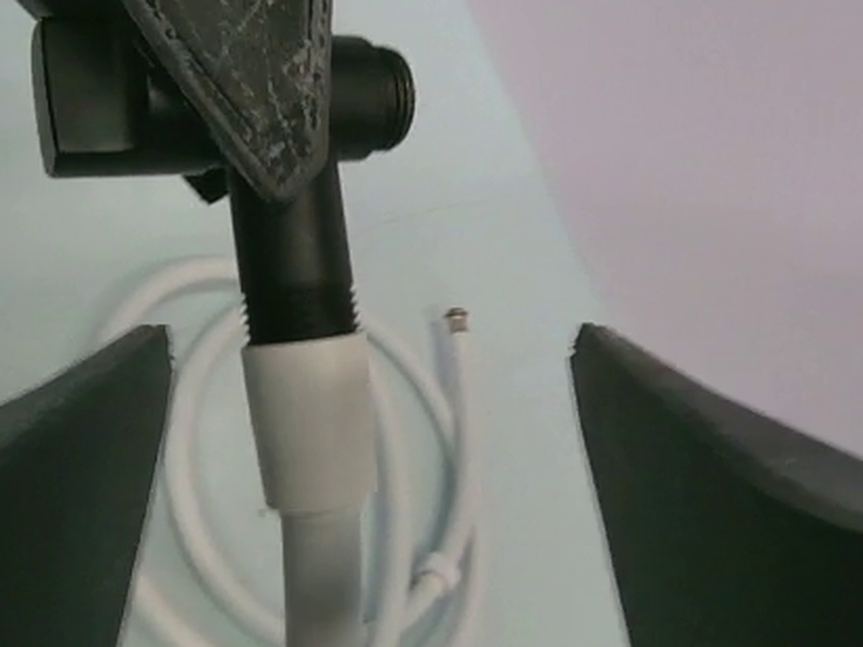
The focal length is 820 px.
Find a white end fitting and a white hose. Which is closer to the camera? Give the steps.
White end fitting: pixel (308, 388), depth: about 13.4 cm
White hose: pixel (411, 587), depth: about 47.0 cm
Depths: 13.4 < 47.0
Answer: white end fitting
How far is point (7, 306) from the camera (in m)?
0.37
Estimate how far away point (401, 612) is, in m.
0.44
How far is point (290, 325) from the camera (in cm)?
13.6
